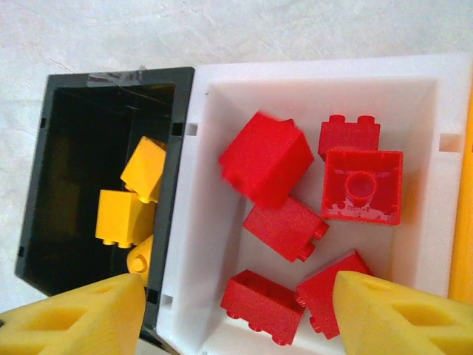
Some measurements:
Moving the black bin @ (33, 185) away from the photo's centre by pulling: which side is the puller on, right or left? left
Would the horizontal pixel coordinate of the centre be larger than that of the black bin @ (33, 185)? yes
